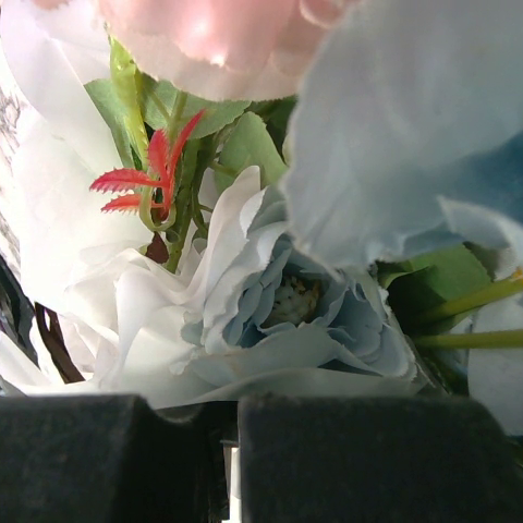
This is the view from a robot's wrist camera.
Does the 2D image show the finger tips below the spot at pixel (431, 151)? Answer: yes
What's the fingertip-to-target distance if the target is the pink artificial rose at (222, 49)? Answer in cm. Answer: approx 11 cm
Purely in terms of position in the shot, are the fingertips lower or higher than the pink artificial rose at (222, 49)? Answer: lower
